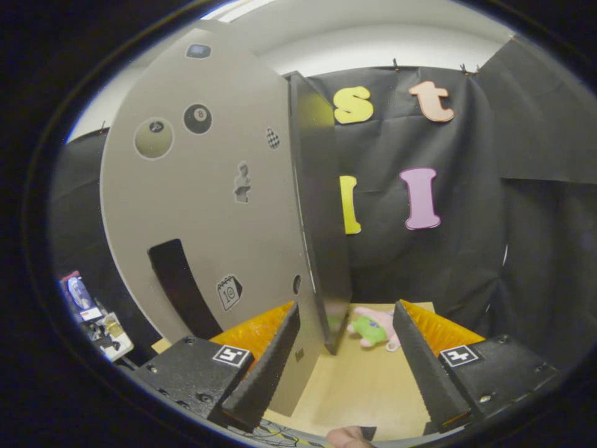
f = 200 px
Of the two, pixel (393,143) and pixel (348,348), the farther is pixel (393,143).
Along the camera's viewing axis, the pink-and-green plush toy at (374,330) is twenty-two inches out.
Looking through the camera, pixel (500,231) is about twenty-five inches away.
